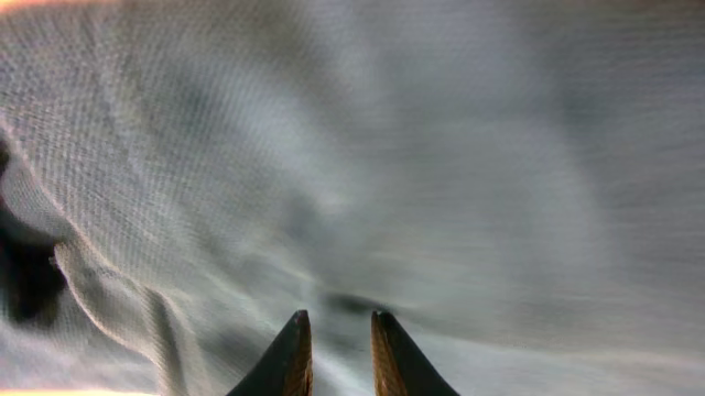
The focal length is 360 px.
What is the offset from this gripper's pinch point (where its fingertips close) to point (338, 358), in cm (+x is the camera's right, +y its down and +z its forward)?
(-0.4, 3.4, 5.8)

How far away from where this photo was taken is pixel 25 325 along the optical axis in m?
0.171

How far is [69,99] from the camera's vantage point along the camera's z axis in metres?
0.111

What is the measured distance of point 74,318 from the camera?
0.167 m

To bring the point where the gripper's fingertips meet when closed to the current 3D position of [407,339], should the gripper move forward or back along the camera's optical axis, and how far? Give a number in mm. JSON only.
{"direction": "back", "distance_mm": 20}

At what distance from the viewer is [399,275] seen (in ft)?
0.418

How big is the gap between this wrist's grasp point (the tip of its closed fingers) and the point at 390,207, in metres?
0.039

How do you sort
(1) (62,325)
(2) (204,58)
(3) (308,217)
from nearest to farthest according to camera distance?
(2) (204,58) < (3) (308,217) < (1) (62,325)

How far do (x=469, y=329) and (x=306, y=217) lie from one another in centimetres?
7.6

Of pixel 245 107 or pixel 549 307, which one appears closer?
pixel 245 107

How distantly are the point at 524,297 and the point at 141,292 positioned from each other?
0.152m

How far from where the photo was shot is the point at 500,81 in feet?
0.296

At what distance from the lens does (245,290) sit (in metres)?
0.142

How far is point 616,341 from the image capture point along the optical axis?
0.420 feet

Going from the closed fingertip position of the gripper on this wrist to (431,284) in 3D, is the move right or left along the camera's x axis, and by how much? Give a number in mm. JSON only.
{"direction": "right", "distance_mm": 29}

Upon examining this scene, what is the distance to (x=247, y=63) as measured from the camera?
0.098 meters

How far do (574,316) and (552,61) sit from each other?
0.090m

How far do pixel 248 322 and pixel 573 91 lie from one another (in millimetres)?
141

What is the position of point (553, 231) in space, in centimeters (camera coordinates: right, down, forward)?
(6.3, 1.1, 11.0)

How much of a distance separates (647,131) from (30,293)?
239 mm

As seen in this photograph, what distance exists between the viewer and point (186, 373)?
174mm

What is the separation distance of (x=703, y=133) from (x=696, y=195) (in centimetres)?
1.9

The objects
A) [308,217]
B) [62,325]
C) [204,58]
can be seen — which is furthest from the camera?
[62,325]

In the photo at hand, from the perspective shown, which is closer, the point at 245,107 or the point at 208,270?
the point at 245,107

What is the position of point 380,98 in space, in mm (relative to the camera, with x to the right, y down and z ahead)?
(9, -27, 97)

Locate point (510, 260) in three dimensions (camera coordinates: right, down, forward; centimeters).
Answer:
(5.3, 2.1, 11.7)

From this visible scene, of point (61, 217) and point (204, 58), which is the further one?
point (61, 217)
